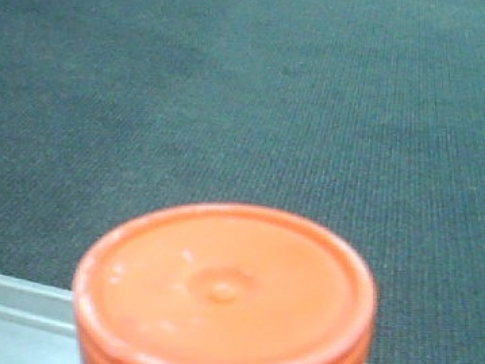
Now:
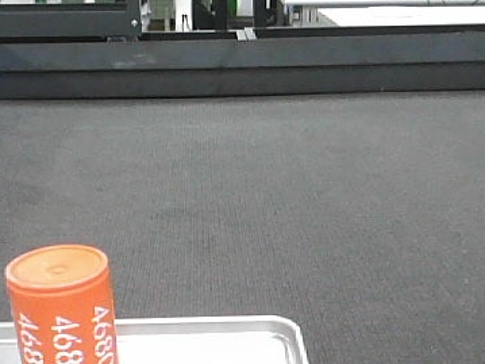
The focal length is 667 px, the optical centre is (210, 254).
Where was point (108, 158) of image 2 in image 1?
[301, 28]
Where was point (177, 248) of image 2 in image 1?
[408, 202]
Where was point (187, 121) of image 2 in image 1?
out of view
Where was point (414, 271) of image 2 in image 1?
out of view
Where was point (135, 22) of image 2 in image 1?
out of view
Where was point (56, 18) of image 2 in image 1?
out of view
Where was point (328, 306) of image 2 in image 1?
out of view
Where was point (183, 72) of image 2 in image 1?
out of view
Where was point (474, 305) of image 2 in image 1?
out of view
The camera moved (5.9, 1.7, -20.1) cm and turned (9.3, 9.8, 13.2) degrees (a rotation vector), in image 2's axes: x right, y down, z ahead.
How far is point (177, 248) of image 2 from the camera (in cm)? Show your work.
Same point in image 1: (408, 202)
Lens distortion: small
Without the rotation = (408, 202) rotated by (-9.3, -9.8, -13.2) degrees = (285, 280)
Disparity in x = 285 − 177 = 108 px
Pixels from centre = 285 − 210 = 75 px
Depth = (focal length × move right − pixels from centre × move ahead) ÷ disparity = (667 × 5.9 − 75 × (-20.1)) ÷ 108 = (3935.3 − (-1507.5)) ÷ 108 = 5442.8 ÷ 108 = 50.4 cm
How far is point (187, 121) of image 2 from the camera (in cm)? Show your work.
Same point in image 1: out of view, so can't triangulate
Depth by eye ≈ 84.6 cm
